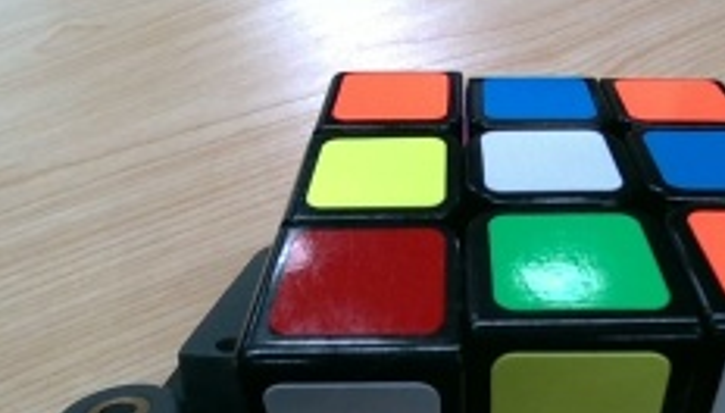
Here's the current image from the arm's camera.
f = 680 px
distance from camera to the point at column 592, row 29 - 19.2 centimetres
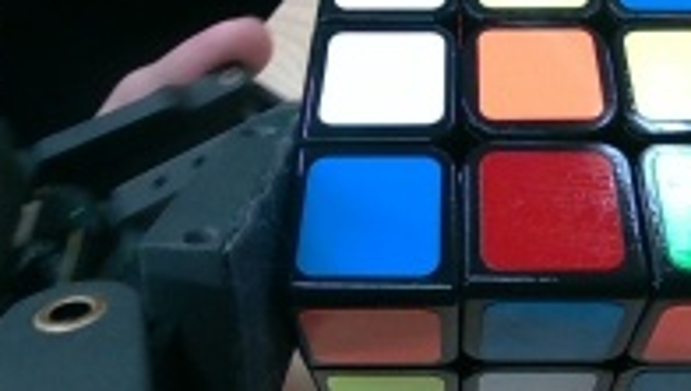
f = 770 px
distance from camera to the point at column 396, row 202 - 8.5 centimetres
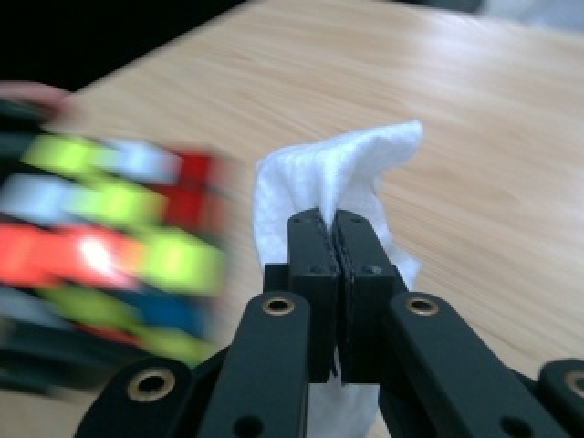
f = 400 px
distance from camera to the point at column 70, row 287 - 9.9 centimetres
